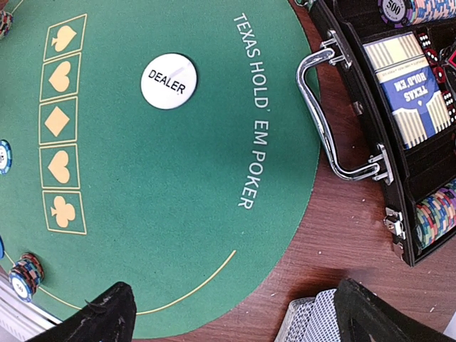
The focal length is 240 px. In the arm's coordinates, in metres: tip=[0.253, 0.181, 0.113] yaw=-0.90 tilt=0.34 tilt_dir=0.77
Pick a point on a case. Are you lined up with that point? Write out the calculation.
Case: at (426, 174)
Spot straight below the gripper: (238, 227)
Gap right in the picture ≈ 0.179 m
Gap up in the picture ≈ 0.041 m
Picture right, in the arm's axes = (cos(yaw), sin(yaw)) = (cos(-0.90), sin(-0.90)) = (0.622, -0.783)
Picture up, in the arm's axes = (-sin(yaw), cos(yaw)) = (0.783, 0.622)
Move = gap right × picture right + gap up × picture up = 0.179 × (0.622, -0.783) + 0.041 × (0.783, 0.622) = (0.143, -0.115) m
New position = tip + move = (0.253, 0.181) + (0.143, -0.115) = (0.396, 0.066) m
Distance to move = √(0.143² + (-0.115)²) = 0.184 m
Lined up (within 0.02 m)? 0.184 ≥ 0.02, so no
